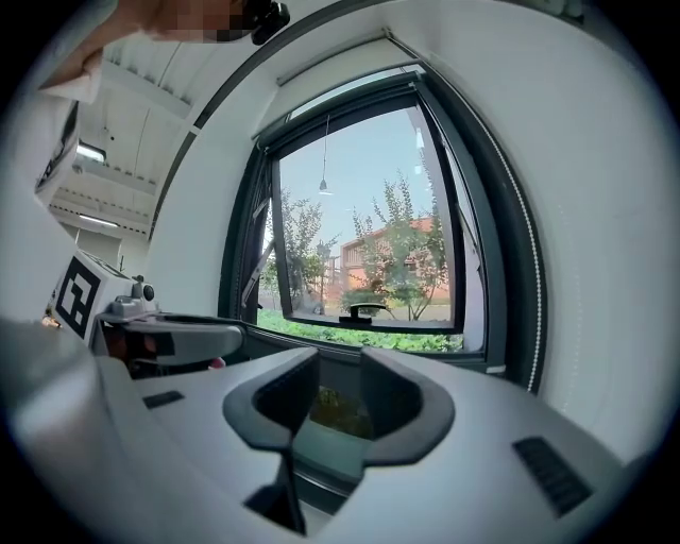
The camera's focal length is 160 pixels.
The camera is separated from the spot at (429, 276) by 41.9 cm.
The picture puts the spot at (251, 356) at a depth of 40.6 cm.
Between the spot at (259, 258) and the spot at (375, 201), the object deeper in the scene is the spot at (259, 258).
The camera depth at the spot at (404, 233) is 44.8 cm.
